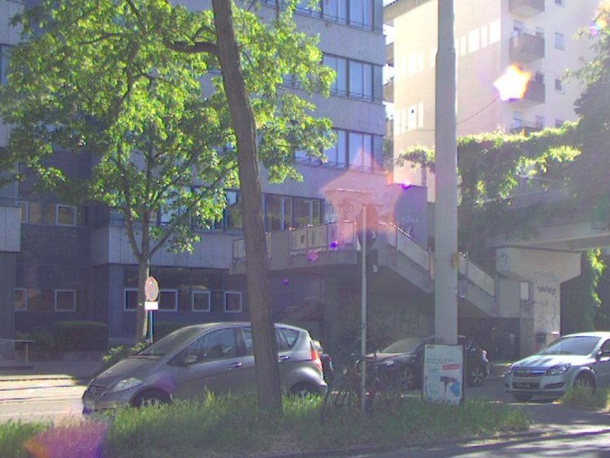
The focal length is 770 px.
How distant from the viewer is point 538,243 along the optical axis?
104 feet

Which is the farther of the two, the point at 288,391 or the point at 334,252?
the point at 334,252

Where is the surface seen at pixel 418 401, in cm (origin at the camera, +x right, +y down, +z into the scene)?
(161, 236, 1097)

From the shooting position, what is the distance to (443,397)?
1110cm

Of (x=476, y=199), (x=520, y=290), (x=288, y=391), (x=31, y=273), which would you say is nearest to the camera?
(x=288, y=391)

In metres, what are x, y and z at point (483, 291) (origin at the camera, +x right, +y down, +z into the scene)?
(6.82, 2.35, 29.98)

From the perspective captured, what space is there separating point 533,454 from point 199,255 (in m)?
29.0

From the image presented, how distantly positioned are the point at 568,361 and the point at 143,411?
9.97 metres

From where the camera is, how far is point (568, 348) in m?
16.8

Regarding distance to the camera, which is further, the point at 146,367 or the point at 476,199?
the point at 476,199

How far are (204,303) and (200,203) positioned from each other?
1403cm

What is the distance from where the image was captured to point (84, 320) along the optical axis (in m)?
29.1

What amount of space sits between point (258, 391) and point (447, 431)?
8.66ft

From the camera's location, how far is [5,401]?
616 inches

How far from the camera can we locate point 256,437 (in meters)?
8.87

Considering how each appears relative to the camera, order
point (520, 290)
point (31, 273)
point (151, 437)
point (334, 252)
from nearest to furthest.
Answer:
point (151, 437)
point (334, 252)
point (520, 290)
point (31, 273)

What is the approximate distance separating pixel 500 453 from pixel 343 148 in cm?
3435

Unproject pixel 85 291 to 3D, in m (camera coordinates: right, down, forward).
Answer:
(-10.35, 2.81, 35.82)

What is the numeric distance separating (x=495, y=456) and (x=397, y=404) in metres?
1.91

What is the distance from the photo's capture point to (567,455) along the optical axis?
8.91 m

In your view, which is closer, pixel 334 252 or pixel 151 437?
pixel 151 437

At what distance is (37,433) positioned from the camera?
26.0 feet

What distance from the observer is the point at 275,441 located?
8.94 m
